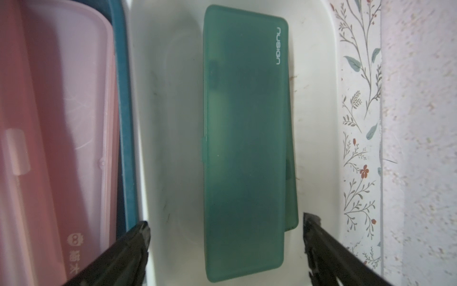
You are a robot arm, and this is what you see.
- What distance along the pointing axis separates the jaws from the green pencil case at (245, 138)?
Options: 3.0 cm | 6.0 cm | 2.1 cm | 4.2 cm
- 6.0 cm
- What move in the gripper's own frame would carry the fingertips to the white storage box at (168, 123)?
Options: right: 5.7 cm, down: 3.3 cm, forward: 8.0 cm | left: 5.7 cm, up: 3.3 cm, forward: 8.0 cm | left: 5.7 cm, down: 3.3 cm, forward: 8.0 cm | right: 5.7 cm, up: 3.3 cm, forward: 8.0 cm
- left: 5.7 cm, up: 3.3 cm, forward: 8.0 cm
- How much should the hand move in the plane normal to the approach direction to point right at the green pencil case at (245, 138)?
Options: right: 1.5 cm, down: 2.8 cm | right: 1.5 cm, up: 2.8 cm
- right: 1.5 cm, up: 2.8 cm
